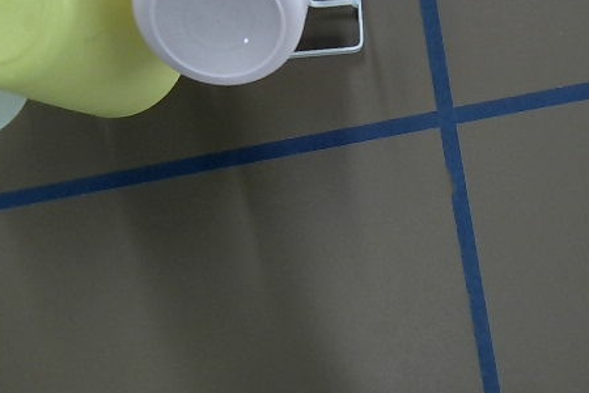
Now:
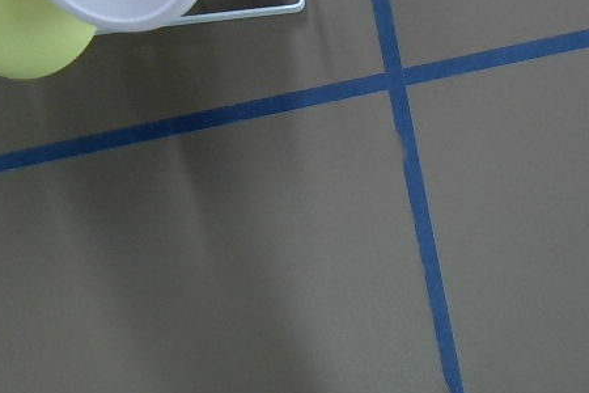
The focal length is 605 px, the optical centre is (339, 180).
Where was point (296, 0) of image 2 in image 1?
[356, 42]
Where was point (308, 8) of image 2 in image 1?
[366, 49]
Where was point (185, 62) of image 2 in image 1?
[248, 97]
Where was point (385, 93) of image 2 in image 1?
[436, 131]
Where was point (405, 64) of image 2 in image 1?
[455, 104]
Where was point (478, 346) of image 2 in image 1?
[519, 374]
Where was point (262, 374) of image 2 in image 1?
out of view
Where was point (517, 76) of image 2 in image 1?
[563, 117]
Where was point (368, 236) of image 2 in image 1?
[416, 266]
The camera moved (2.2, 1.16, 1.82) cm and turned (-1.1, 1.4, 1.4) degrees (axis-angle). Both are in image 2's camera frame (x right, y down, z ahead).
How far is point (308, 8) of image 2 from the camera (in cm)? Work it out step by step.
In image 1: (366, 49)
Lens distortion: small
Corrected for the turn = (366, 49) rotated by (1.1, -1.4, -1.4) degrees = (348, 36)
Shift in x = 348 − 308 = 40 px
Pixels from centre = 348 − 339 = 9 px
Depth = (focal length × move right − pixels from centre × move ahead) / shift = (605 × 2.2 − 9 × 1.82) / 40 = (1331 − 16.38) / 40 = 1314.62 / 40 = 32.9 cm
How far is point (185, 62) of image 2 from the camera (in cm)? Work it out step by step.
In image 1: (248, 97)
Lens distortion: small
Corrected for the turn = (248, 97) rotated by (1.1, -1.4, -1.4) degrees = (230, 87)
Shift in x = 230 − 185 = 45 px
Pixels from centre = 230 − 339 = -109 px
Depth = (focal length × move right − pixels from centre × move ahead) / shift = (605 × 2.2 − (-109) × 1.82) / 45 = (1331 − (-198.38)) / 45 = 1529.38 / 45 = 34.0 cm
